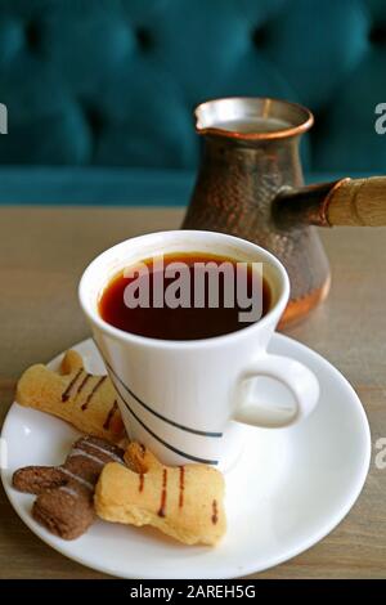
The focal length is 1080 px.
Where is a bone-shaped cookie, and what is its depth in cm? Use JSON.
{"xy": [164, 497], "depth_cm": 40.4}
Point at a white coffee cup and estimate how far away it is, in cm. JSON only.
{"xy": [197, 370], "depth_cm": 40.0}
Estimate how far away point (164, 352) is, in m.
0.39
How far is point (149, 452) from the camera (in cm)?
42.9
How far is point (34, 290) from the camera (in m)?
0.60
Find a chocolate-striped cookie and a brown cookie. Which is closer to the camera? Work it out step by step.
Chocolate-striped cookie: at (73, 397), depth ~ 45.9 cm
Brown cookie: at (68, 487), depth ~ 41.5 cm
Comparison: 41.5 < 45.9
Answer: brown cookie
